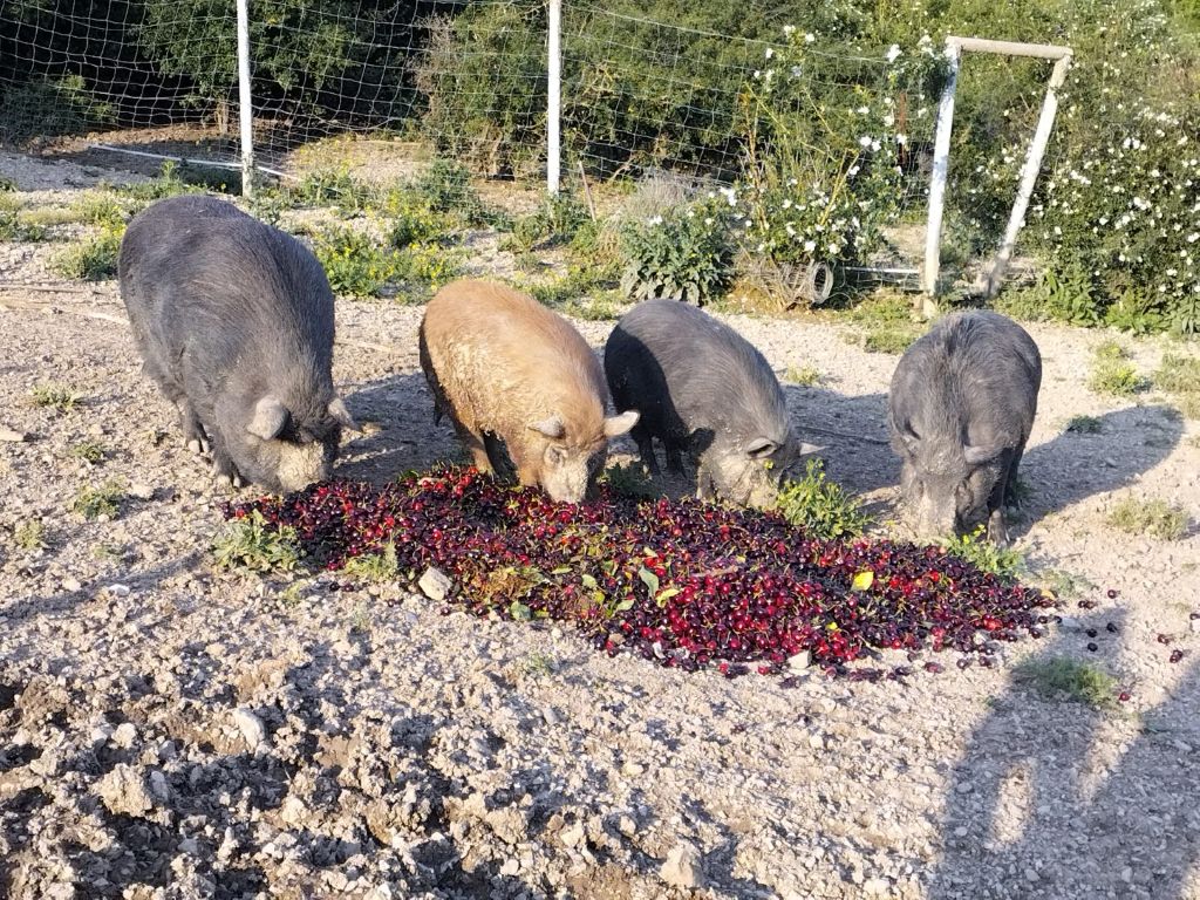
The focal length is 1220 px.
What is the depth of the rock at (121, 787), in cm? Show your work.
Edges: (96, 792), (151, 792)
Physical span ≈ 17.5 cm
Apparent span = 151 − 96 = 55 px
Distance from the camera = focal length × physical span ÷ apparent span = 1220 × 17.5 ÷ 55 = 388.2 cm
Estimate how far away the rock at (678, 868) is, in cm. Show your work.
Edges: (681, 841), (681, 889)
Physical span ≈ 15.5 cm
Apparent span = 889 − 841 = 48 px
Distance from the camera = focal length × physical span ÷ apparent span = 1220 × 15.5 ÷ 48 = 394.0 cm
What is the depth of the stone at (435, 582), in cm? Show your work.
Edges: (421, 574), (448, 597)
Physical span ≈ 16.9 cm
Apparent span = √((448 − 421)² + (597 − 574)²) = 35 px
Distance from the camera = focal length × physical span ÷ apparent span = 1220 × 16.9 ÷ 35 = 589.1 cm
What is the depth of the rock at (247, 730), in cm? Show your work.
Edges: (238, 707), (262, 746)
Physical span ≈ 16.3 cm
Apparent span = √((262 − 238)² + (746 − 707)²) = 46 px
Distance from the camera = focal length × physical span ÷ apparent span = 1220 × 16.3 ÷ 46 = 432.3 cm
